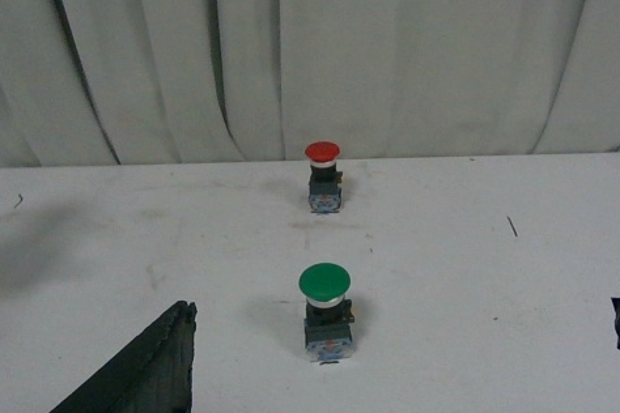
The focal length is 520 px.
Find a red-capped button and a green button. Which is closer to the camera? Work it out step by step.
Red-capped button: pixel (322, 150), depth ≈ 56.8 cm
Green button: pixel (325, 281), depth ≈ 37.8 cm
Comparison: 37.8 < 56.8
Closer: green button
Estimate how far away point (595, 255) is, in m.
0.519
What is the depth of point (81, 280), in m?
0.509
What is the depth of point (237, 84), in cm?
62.5
